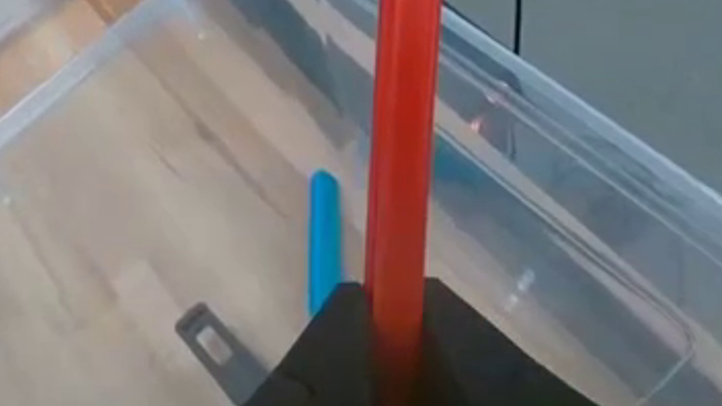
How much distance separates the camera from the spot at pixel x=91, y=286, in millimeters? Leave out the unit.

344

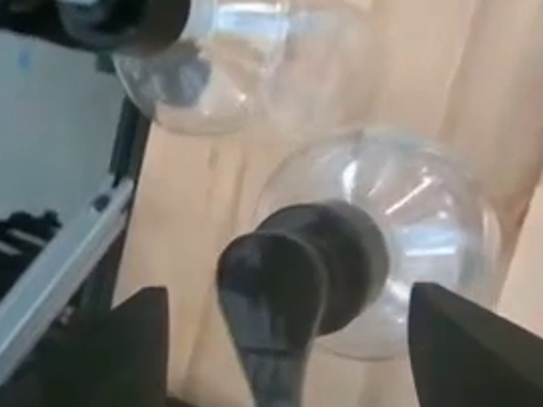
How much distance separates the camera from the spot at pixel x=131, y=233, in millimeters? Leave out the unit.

365

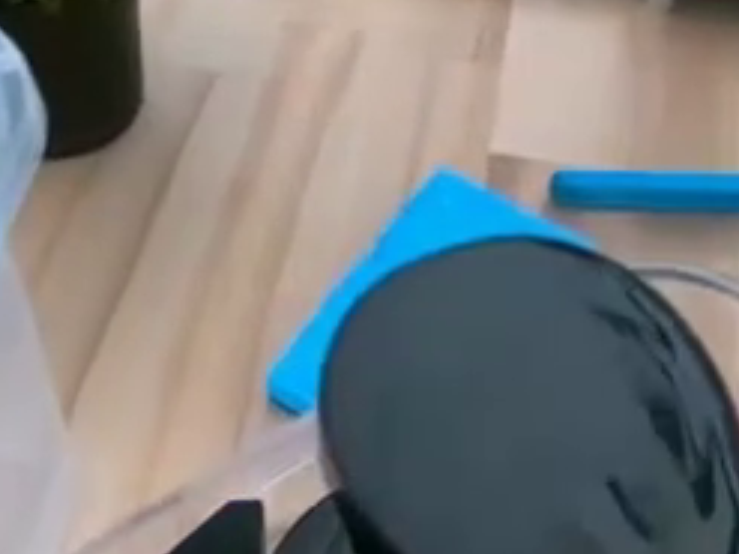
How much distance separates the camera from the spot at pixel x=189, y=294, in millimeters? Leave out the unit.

332

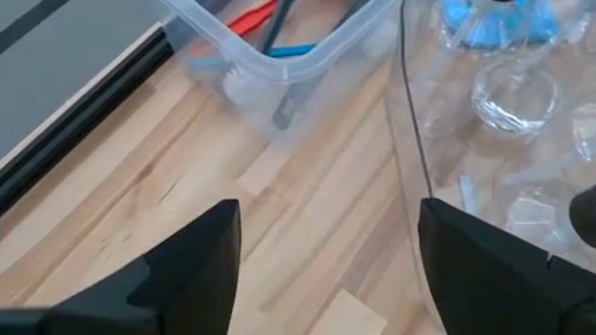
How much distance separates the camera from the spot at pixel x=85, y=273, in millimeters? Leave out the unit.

349

